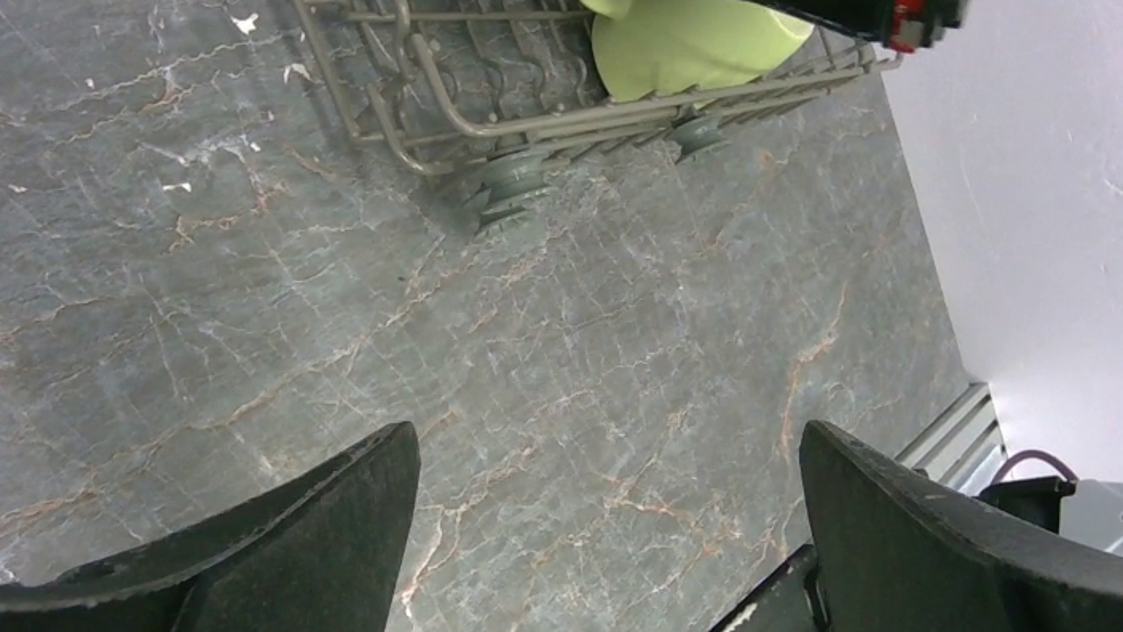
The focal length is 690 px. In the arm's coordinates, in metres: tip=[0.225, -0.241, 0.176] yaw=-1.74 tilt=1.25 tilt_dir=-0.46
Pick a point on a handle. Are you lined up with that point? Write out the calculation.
Handle: at (610, 5)
Going straight down, the gripper lands at: (334, 482)
Gap right in the image ≈ 0.105 m
Gap up in the image ≈ 0.254 m
Image right, in the arm's axes = (cos(yaw), sin(yaw)) = (cos(-1.74), sin(-1.74)) = (-0.168, -0.986)
Image up, in the arm's axes = (-sin(yaw), cos(yaw)) = (0.986, -0.168)
Move = gap right × image right + gap up × image up = 0.105 × (-0.168, -0.986) + 0.254 × (0.986, -0.168) = (0.233, -0.146) m
Goal = tip + move = (0.225, -0.241) + (0.233, -0.146) = (0.458, -0.387) m
Length of the move = √(0.233² + (-0.146)²) = 0.275 m
Lined up (within 0.02 m)? 0.275 ≥ 0.02, so no
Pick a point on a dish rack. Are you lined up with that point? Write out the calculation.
Dish rack: at (450, 45)
Going straight down, the gripper lands at: (334, 482)
Gap right in the image ≈ 0.032 m
Gap up in the image ≈ 0.212 m
Image right, in the arm's axes = (cos(yaw), sin(yaw)) = (cos(-1.74), sin(-1.74)) = (-0.168, -0.986)
Image up, in the arm's axes = (-sin(yaw), cos(yaw)) = (0.986, -0.168)
Move = gap right × image right + gap up × image up = 0.032 × (-0.168, -0.986) + 0.212 × (0.986, -0.168) = (0.204, -0.067) m
Goal = tip + move = (0.225, -0.241) + (0.204, -0.067) = (0.429, -0.308) m
Length of the move = √(0.204² + (-0.067)²) = 0.215 m
Lined up (within 0.02 m)? 0.215 ≥ 0.02, so no
